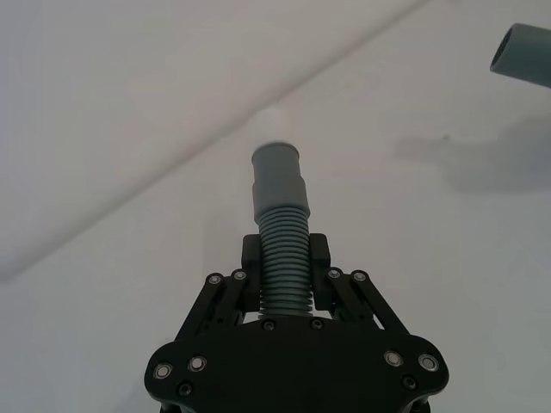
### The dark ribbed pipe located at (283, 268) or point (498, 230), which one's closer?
The dark ribbed pipe located at (283, 268) sits closer.

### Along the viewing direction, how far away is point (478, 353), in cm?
17 centimetres from the camera.

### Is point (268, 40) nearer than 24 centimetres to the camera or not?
Nope

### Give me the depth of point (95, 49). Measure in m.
Estimated at 0.24 metres.

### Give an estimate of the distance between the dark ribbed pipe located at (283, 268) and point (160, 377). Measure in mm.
Approximately 68 millimetres.

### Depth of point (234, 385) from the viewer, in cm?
Depth: 10 centimetres.

